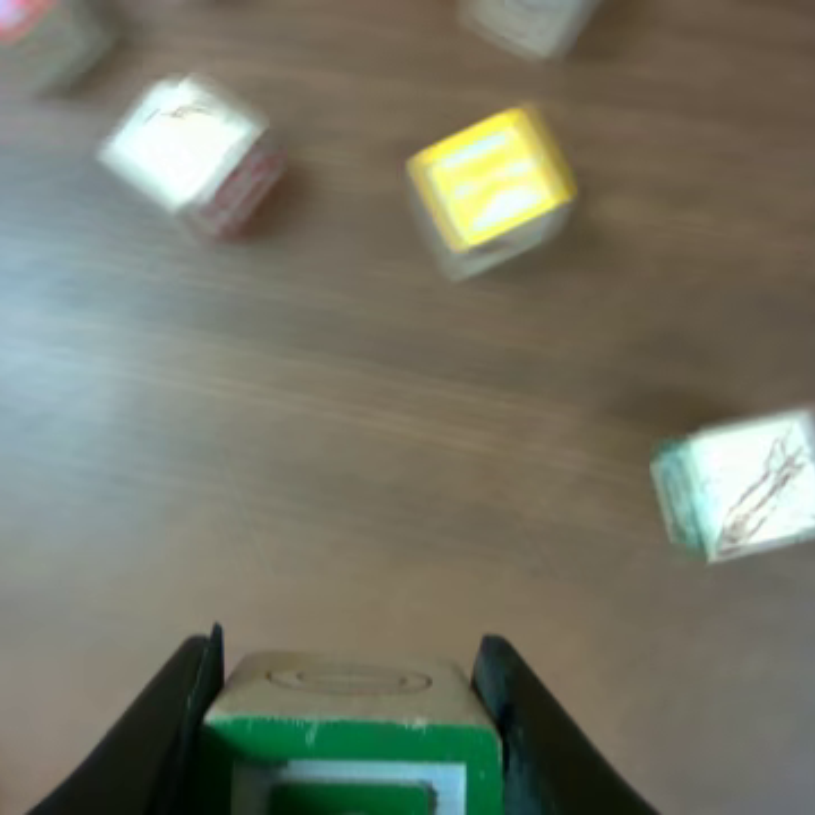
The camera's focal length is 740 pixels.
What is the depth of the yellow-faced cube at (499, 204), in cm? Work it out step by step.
Physical size ≈ 3.8 cm
Endpoints: (464, 129), (522, 252)
Size in the image = √((522 - 464)² + (252 - 129)²) = 136 px
Depth = focal length · physical size / size in the image = 740 · 3.8 / 136 = 20.7 cm
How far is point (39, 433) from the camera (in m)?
0.237
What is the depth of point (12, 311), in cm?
24.3
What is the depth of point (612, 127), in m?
0.224
